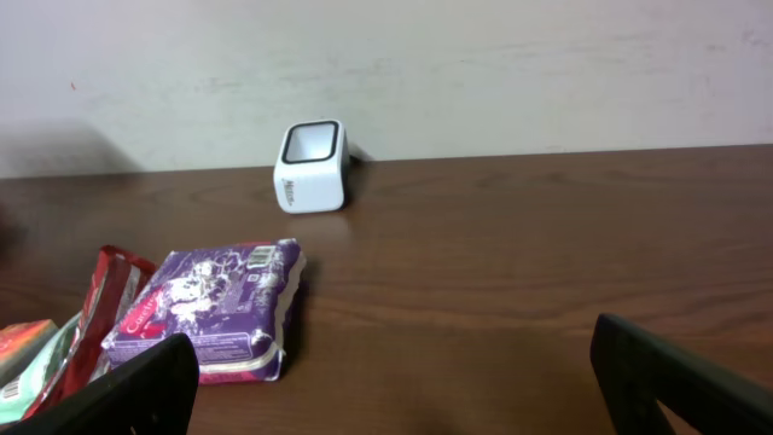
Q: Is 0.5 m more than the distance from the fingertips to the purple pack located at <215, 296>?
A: Yep
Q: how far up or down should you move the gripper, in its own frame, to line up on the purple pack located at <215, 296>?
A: Down 0.109 m
